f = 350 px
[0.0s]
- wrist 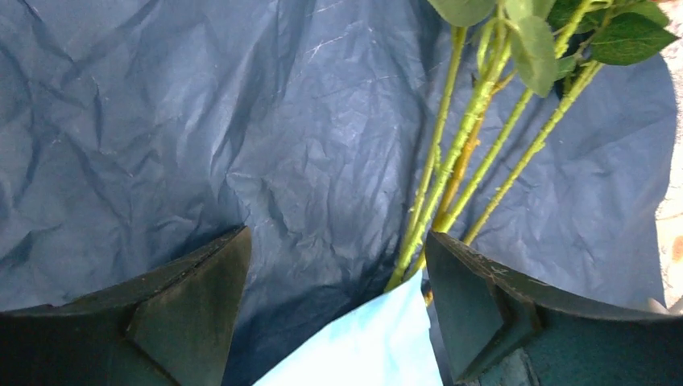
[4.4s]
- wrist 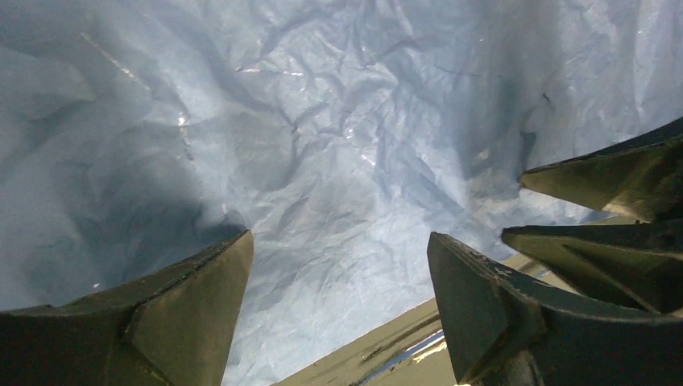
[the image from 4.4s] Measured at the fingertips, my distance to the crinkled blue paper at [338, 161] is 0.036 metres.
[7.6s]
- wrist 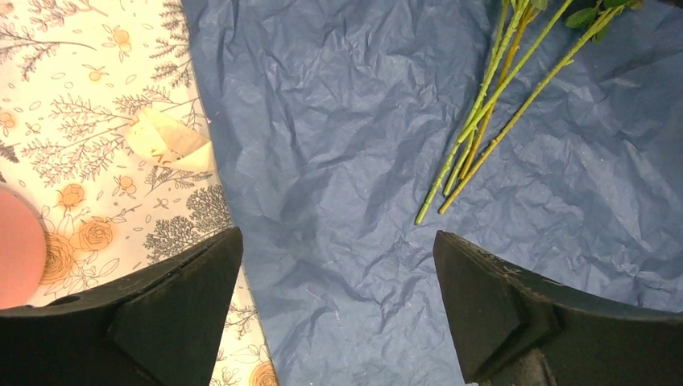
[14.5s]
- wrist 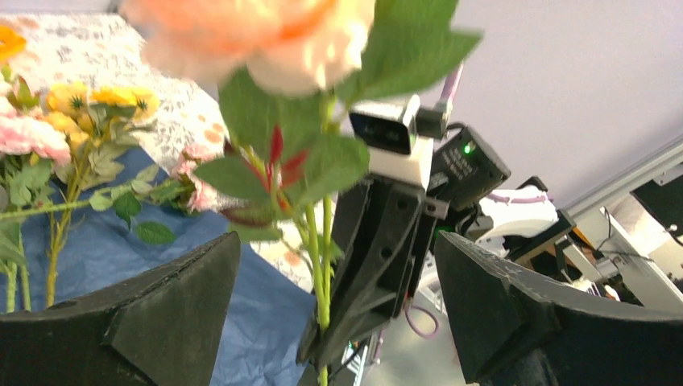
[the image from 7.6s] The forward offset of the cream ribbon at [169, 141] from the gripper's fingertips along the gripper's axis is 0.151 metres.
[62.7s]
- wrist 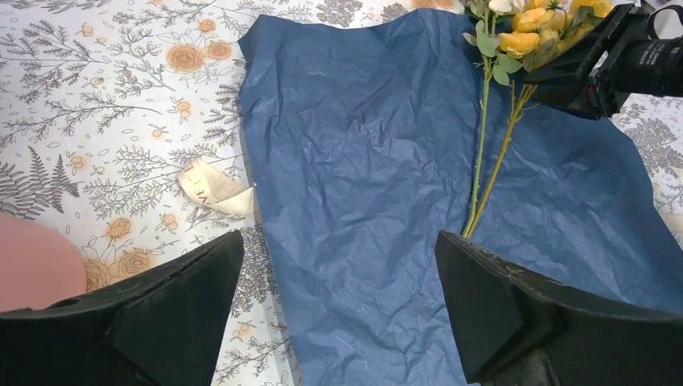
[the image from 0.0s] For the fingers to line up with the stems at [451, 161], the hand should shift 0.056 metres right.
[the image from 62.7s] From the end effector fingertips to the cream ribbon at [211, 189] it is 0.250 metres.
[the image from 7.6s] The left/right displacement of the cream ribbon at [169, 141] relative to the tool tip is 0.151 metres left.
